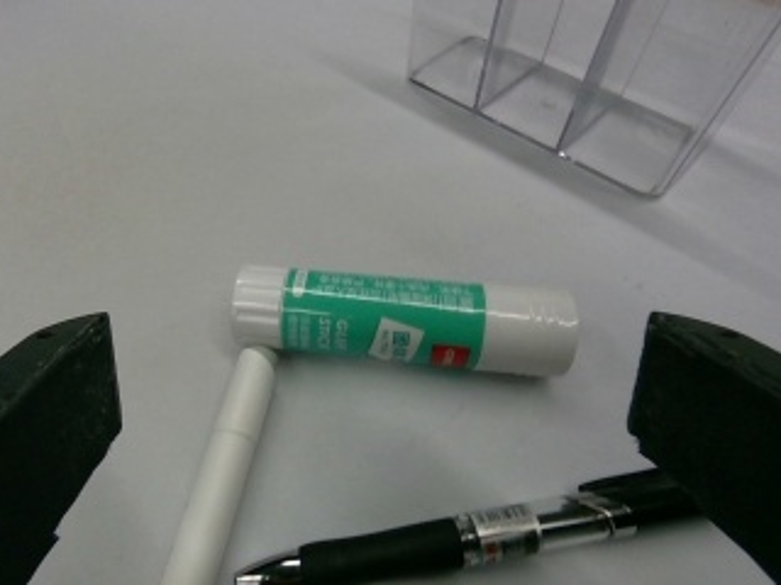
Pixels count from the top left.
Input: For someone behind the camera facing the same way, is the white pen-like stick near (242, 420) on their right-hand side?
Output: No.
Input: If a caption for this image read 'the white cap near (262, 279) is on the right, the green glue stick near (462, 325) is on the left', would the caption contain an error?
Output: Yes.
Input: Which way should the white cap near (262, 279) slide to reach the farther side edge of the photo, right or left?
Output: Right.
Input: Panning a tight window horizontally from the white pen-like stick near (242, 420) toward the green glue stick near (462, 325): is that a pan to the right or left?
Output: Right.
